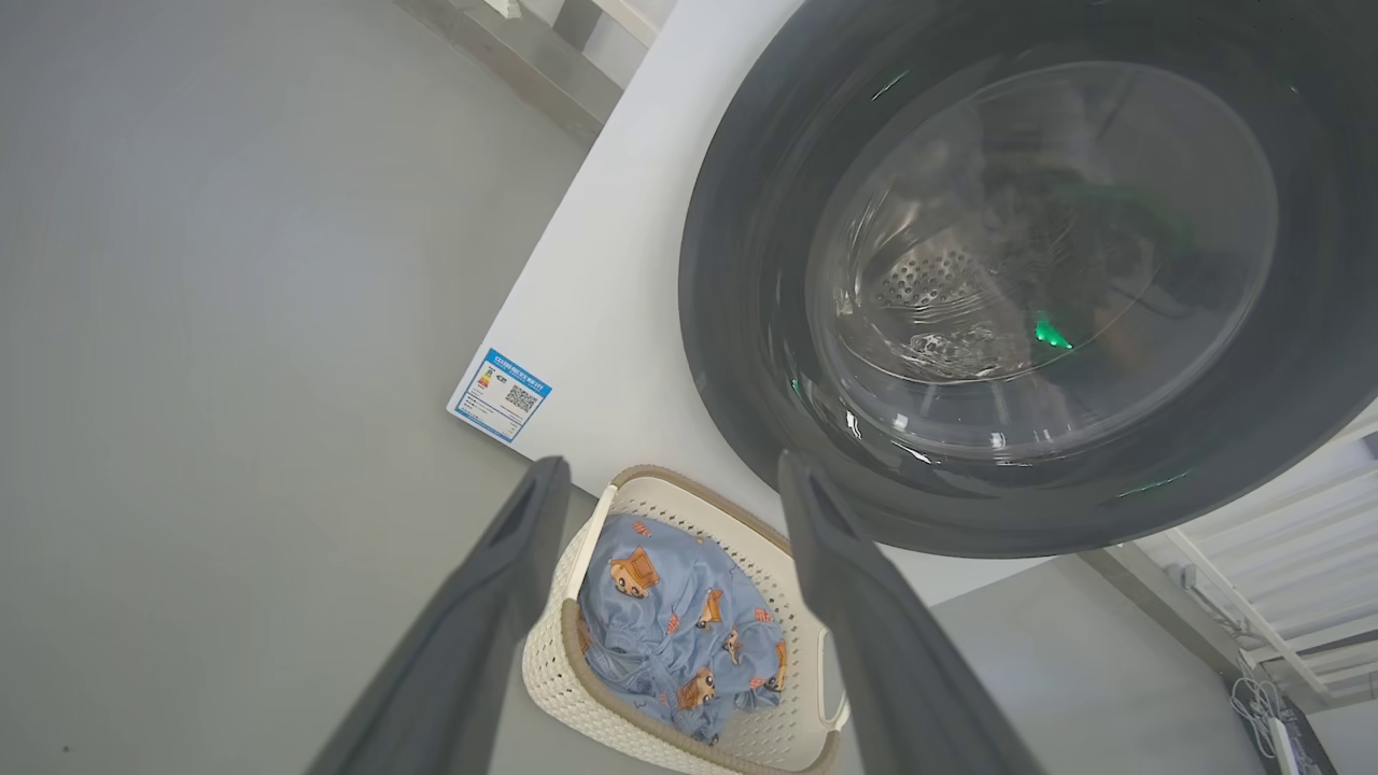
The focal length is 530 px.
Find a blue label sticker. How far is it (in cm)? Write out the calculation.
Pixel: (504, 394)
Edge pixels: (472, 379), (531, 415)
Size in the image = √((531 − 472)² + (415 − 379)²) = 69 px
True size ≈ 6.5 cm
Depth = focal length × true size / size in the image = 530 × 6.5 / 69 = 49.9 cm
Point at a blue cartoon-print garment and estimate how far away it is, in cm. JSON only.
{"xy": [686, 652], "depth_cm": 48.0}
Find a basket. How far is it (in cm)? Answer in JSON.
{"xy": [777, 741], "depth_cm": 47.7}
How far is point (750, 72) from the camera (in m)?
0.286
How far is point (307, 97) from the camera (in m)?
0.681
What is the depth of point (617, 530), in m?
0.504
